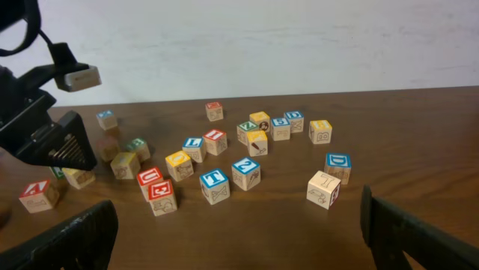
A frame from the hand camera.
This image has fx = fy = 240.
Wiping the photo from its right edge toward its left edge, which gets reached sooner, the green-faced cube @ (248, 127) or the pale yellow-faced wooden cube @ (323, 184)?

the pale yellow-faced wooden cube

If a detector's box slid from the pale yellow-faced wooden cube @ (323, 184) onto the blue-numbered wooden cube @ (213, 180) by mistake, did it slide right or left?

left

